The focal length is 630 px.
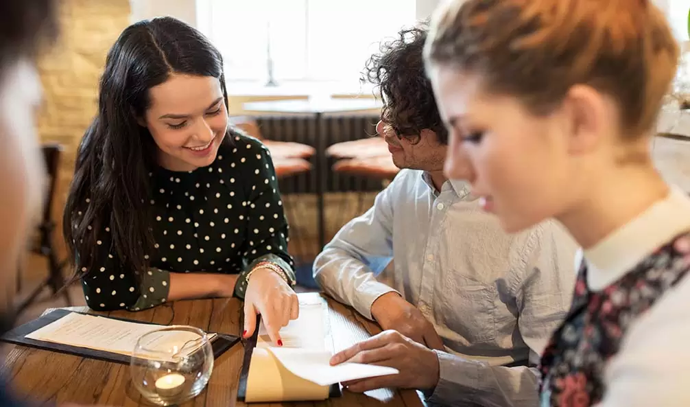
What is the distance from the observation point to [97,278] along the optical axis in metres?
1.40

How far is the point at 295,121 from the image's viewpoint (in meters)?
4.19

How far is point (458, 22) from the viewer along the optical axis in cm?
63

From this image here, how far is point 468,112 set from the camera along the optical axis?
24.8 inches

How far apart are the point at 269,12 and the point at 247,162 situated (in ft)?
10.1

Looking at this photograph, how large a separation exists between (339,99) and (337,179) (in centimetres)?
56

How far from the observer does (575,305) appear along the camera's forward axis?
0.72 metres

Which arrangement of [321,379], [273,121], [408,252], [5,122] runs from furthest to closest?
1. [273,121]
2. [408,252]
3. [321,379]
4. [5,122]

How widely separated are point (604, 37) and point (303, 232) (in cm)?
390

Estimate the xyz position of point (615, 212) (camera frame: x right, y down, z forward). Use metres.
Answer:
(0.27, 0.01, 0.64)

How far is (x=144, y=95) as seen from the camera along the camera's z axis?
1.43 metres

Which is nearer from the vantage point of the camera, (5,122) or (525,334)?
(5,122)

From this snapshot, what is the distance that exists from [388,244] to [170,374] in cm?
71

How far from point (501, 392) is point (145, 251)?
2.82 ft

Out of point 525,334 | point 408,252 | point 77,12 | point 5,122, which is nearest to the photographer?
point 5,122

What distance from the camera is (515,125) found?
23.8 inches

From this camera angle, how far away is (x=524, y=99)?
0.60 metres

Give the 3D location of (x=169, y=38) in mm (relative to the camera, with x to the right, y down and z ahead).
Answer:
(-405, -380, 1445)

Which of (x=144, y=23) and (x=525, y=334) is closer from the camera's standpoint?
(x=525, y=334)

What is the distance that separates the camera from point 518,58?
1.93 feet

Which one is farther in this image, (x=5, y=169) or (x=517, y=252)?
(x=517, y=252)

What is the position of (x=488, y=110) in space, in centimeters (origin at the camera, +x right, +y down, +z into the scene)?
(14, -9, 62)

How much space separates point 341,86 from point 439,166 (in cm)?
323
